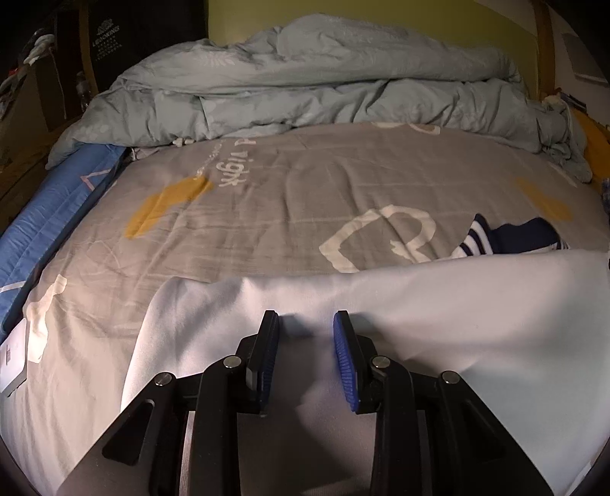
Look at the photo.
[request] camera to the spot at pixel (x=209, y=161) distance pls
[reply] 348mm
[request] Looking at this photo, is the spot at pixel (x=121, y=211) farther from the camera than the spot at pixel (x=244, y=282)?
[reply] Yes
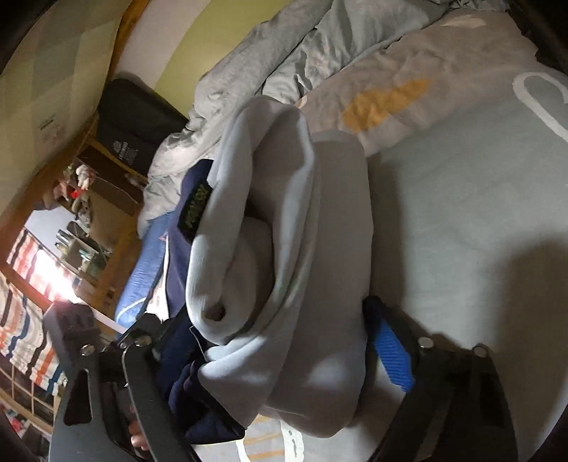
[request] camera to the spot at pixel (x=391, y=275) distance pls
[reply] 117mm
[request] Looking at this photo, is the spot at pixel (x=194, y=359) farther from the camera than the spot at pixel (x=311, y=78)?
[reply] No
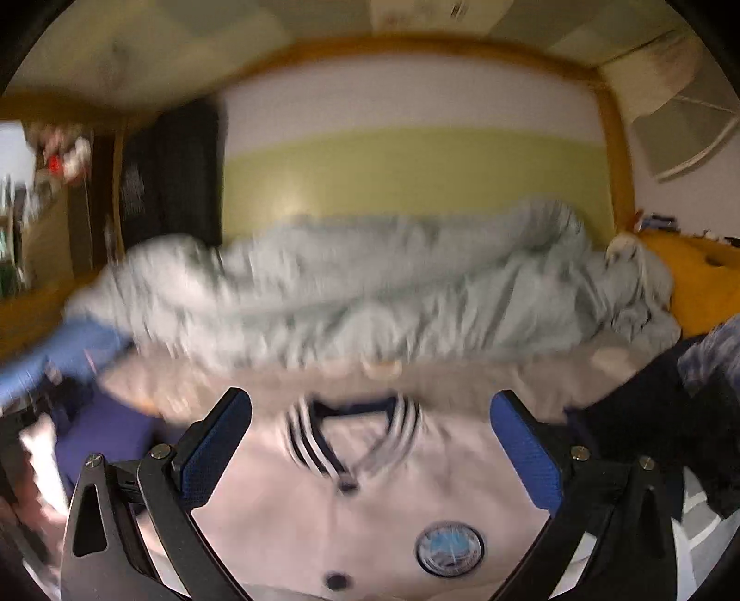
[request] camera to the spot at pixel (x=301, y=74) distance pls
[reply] 708mm
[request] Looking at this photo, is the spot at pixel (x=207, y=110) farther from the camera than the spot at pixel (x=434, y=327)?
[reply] Yes
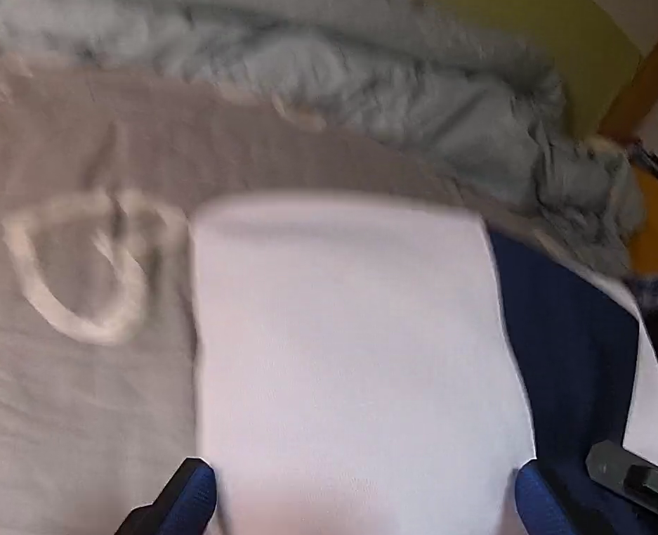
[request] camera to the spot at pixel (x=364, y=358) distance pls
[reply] 126mm
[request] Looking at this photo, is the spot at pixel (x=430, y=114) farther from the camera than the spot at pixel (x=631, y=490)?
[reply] Yes
